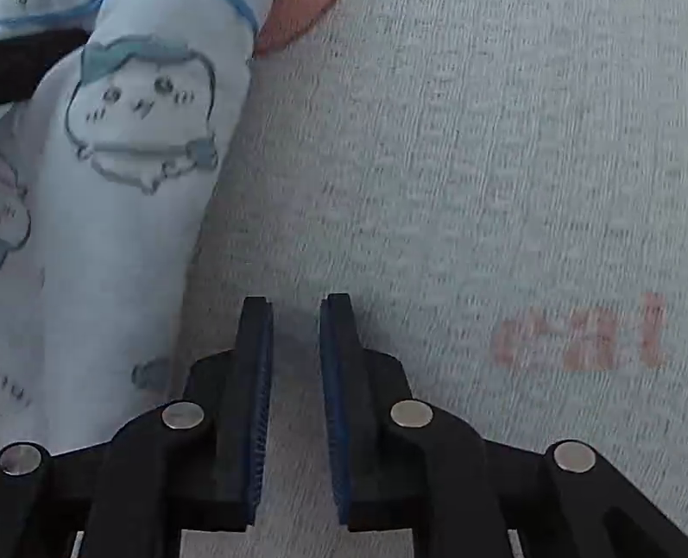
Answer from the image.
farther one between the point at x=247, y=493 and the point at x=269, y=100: point at x=269, y=100
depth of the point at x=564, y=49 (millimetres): 110
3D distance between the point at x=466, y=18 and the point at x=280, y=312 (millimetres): 86
